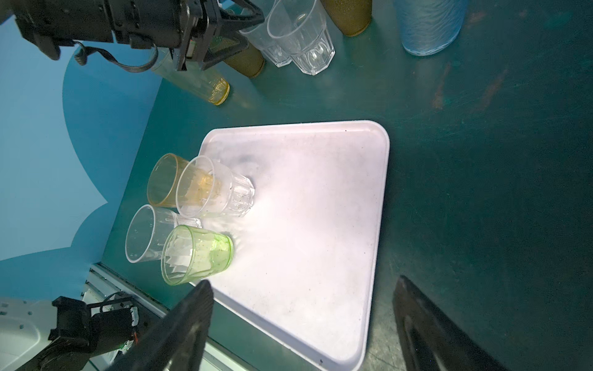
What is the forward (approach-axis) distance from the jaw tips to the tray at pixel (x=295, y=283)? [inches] 4.7in
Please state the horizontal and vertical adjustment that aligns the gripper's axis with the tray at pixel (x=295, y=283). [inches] left by 0.1in / down by 6.2in
